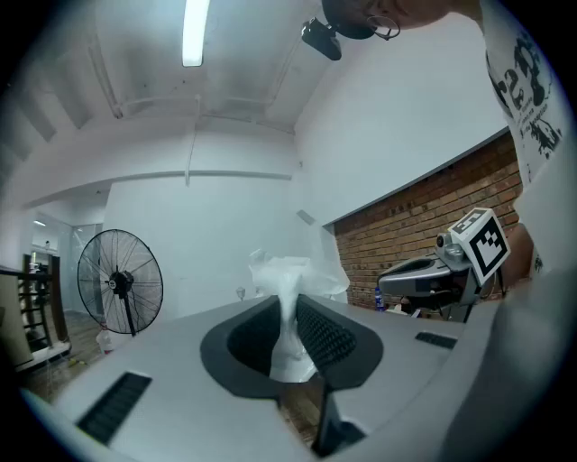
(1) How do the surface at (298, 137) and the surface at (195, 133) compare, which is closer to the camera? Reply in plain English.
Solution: The surface at (195, 133) is closer.
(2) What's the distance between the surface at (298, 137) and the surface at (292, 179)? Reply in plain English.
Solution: Estimated: 3.5 ft.
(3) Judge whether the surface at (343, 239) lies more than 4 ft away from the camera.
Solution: yes
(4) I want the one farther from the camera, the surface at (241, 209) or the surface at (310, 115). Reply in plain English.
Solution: The surface at (310, 115) is the more distant one.
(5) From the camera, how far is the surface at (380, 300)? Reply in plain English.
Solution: Somewhere near 3.3 ft.
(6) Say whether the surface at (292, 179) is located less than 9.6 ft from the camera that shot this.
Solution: yes
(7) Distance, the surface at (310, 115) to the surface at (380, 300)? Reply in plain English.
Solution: It's about 9.2 ft.
